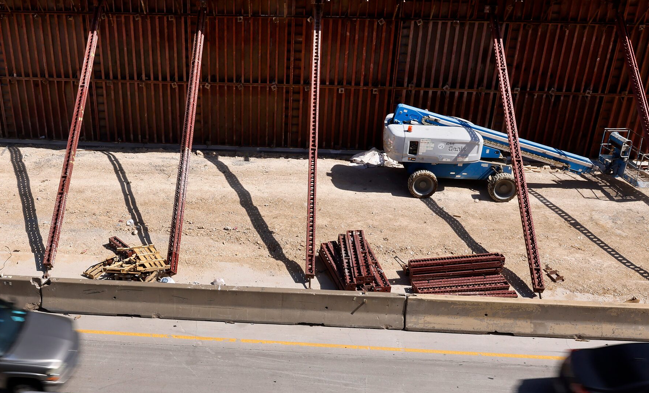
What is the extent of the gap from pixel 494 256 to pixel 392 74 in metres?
8.08

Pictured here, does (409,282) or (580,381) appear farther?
(409,282)

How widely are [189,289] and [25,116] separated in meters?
12.1

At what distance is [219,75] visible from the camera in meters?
21.7

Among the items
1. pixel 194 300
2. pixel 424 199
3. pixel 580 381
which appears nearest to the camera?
pixel 580 381

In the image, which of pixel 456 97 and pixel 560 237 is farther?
pixel 456 97

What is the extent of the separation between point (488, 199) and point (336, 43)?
670cm

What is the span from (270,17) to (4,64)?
354 inches

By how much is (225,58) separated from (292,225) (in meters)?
6.63

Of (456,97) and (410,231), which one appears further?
(456,97)

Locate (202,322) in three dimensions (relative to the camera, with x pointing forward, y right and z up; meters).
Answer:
(14.05, -2.60, -2.69)

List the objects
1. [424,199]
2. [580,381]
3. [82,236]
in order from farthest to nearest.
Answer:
[424,199], [82,236], [580,381]

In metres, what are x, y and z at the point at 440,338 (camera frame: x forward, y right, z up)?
(14.15, 2.34, -2.93)

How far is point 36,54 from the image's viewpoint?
21.2m

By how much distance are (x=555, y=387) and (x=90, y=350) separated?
865 centimetres

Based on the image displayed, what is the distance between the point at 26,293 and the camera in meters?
13.7

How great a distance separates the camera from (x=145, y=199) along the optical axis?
742 inches

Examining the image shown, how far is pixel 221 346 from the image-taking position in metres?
13.3

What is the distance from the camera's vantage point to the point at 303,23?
21042 millimetres

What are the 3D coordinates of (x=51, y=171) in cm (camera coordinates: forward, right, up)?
(2009, -851, 78)

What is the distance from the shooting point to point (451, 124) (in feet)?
67.2

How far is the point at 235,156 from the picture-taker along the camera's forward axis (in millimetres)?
22154

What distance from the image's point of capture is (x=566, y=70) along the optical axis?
22108 millimetres
